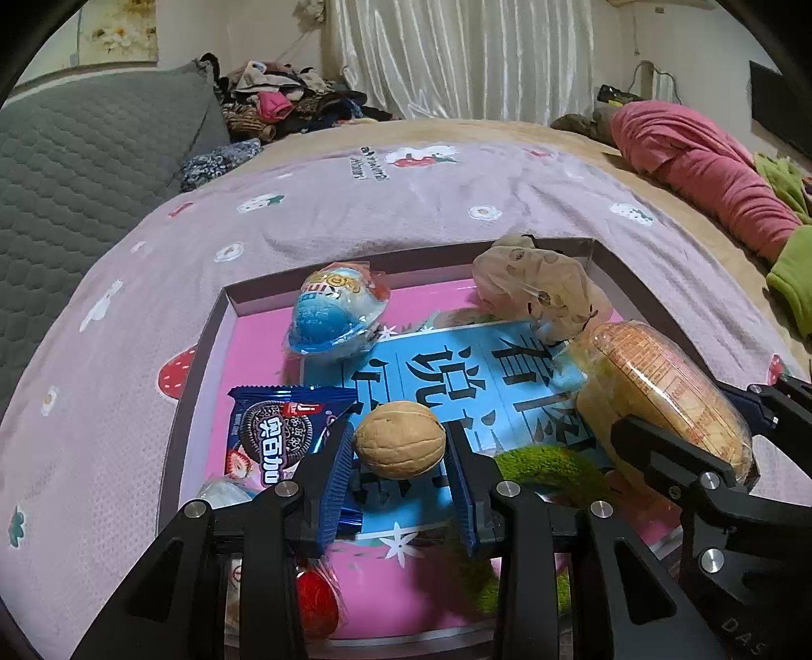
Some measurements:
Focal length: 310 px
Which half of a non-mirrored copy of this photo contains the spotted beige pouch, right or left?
Right.

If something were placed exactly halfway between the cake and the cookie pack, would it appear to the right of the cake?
No.

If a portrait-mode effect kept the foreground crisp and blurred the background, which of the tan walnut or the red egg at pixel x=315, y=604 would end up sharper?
The red egg.

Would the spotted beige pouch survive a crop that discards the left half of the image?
Yes.

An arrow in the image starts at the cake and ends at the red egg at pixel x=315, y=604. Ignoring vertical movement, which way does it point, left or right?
Left.

